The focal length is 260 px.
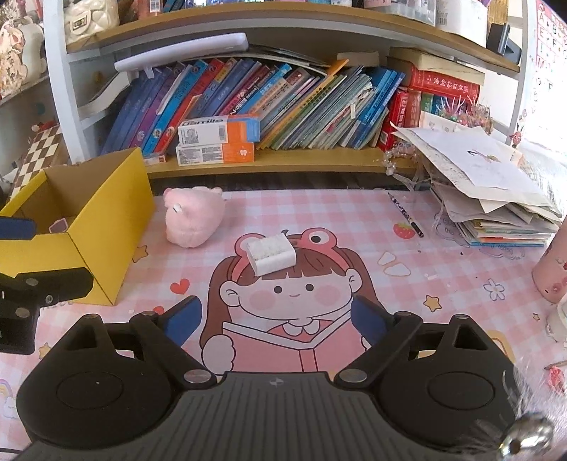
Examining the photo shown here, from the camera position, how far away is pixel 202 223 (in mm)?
324

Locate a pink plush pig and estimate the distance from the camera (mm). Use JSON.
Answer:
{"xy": [193, 220], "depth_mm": 315}

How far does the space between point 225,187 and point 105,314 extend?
1.074 ft

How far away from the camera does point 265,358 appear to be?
0.774 ft

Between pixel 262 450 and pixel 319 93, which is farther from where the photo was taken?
pixel 319 93

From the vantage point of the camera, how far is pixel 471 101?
0.436 metres

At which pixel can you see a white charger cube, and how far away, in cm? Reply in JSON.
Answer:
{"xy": [270, 255], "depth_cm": 30.7}

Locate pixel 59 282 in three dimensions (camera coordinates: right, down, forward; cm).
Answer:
(-11.4, 2.4, 10.3)

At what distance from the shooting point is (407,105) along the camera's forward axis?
1.468ft

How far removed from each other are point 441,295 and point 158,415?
1.120 ft

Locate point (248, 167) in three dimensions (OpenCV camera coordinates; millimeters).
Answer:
(-47, -123, 461)

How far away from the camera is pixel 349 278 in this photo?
0.312m

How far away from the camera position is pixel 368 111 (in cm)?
46.9

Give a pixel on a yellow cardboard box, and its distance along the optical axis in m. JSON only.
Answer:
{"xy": [106, 220], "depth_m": 0.272}

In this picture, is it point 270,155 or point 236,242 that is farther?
point 270,155

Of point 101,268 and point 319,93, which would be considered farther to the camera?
point 319,93

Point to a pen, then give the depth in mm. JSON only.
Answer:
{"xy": [405, 215], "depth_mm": 405}

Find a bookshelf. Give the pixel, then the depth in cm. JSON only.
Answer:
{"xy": [283, 159], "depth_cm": 47.8}

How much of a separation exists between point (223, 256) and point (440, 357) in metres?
0.309

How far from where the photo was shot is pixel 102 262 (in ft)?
0.851

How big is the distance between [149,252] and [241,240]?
0.443 feet

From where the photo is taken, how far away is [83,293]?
0.399ft
